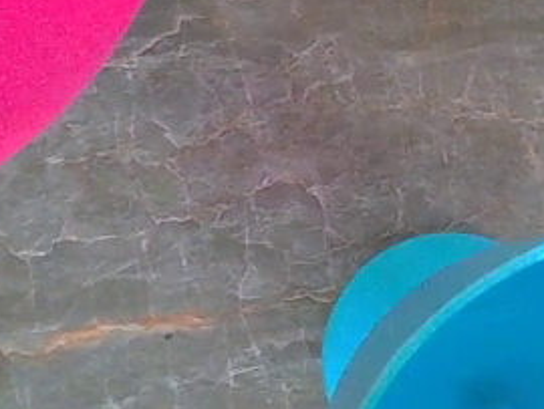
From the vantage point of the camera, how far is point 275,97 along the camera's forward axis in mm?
253

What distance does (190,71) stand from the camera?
256 millimetres

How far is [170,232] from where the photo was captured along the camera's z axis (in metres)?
0.26

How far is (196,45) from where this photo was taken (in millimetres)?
256

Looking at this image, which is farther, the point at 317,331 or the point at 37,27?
the point at 317,331

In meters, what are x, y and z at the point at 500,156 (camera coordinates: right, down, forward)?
(0.072, -0.015, 0.243)

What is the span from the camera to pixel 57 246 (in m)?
0.26

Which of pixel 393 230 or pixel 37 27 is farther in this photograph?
pixel 393 230

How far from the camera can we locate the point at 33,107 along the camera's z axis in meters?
0.07

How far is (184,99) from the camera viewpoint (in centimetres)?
25.6

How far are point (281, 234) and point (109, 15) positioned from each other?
18.0 cm

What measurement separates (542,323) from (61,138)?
0.619ft

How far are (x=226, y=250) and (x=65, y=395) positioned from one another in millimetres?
70

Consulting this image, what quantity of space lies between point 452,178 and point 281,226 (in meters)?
0.06

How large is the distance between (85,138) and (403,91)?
10.4 centimetres

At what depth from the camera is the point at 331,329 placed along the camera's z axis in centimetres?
24.3

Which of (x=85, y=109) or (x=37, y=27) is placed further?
(x=85, y=109)

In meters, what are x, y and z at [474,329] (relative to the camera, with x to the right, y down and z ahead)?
(0.030, 0.018, 0.114)

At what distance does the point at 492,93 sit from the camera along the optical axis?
24.3cm

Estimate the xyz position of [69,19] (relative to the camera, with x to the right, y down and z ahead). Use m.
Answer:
(-0.019, -0.017, 0.073)

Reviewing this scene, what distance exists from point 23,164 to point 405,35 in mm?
131
